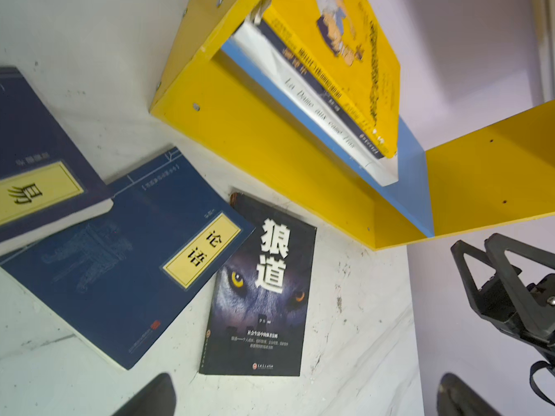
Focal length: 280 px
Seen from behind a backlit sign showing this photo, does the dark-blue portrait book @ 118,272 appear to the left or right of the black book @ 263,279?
Right.
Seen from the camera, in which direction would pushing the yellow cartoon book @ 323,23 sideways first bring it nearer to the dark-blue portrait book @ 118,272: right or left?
Left.
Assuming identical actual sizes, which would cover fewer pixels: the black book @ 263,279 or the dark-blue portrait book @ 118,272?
The black book.
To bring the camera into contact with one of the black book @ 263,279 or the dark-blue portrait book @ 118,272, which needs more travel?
The black book.
